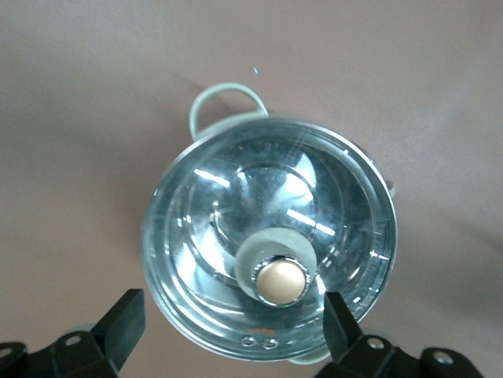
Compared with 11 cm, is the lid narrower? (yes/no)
No
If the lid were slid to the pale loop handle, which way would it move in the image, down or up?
Up
